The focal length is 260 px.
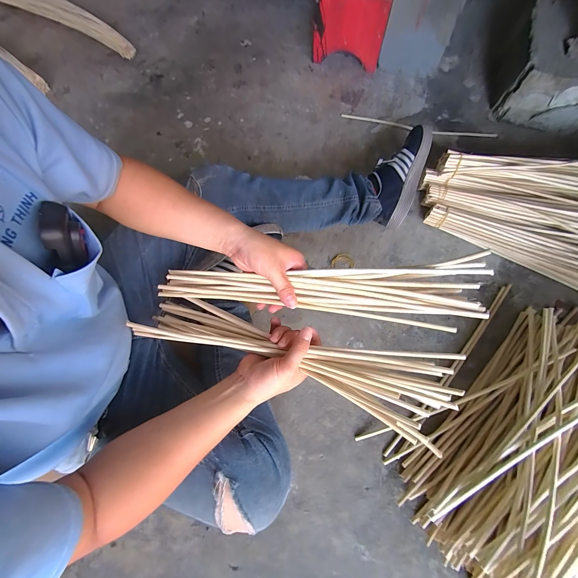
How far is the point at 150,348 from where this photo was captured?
44.5cm

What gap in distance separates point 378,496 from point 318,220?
0.558 meters

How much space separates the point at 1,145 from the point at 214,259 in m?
0.359

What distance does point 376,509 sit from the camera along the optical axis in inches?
18.25

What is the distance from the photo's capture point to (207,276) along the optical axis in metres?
0.410

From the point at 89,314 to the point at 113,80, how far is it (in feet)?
3.318

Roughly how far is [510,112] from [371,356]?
2.832ft

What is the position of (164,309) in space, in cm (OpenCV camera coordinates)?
(-21.5, 3.6, 45.3)

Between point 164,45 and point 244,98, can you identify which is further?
point 164,45

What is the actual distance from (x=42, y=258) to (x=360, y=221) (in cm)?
57.2

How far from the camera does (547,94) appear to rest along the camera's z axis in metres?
0.680

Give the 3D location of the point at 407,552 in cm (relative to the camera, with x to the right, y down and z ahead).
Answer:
(19.9, 44.3, 44.1)

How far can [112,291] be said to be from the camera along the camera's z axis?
0.397 m

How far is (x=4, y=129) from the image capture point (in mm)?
207

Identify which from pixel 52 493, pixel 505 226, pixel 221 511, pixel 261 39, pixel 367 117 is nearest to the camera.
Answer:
pixel 52 493

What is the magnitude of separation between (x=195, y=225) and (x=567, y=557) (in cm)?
66.4

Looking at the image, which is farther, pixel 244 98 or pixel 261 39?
pixel 261 39

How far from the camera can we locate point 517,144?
77.5cm

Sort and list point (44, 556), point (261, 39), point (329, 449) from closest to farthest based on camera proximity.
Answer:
point (44, 556) < point (329, 449) < point (261, 39)

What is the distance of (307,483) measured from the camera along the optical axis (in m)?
0.484

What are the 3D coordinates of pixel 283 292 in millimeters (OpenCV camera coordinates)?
(-8, 5, 371)

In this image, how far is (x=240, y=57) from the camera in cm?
91.2

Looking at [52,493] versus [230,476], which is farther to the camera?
[230,476]
